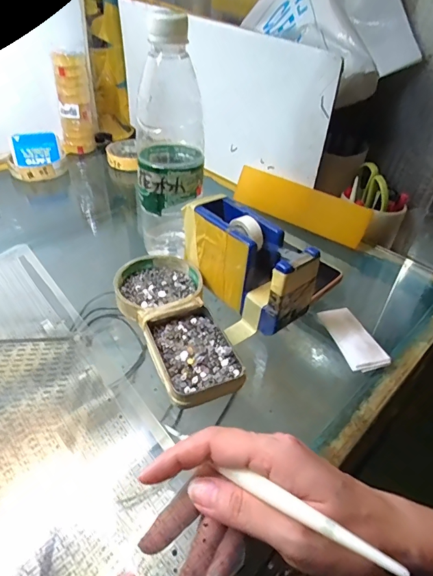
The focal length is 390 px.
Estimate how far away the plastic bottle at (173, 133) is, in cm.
37.3
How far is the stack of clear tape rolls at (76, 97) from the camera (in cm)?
62.8
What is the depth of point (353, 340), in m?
0.347
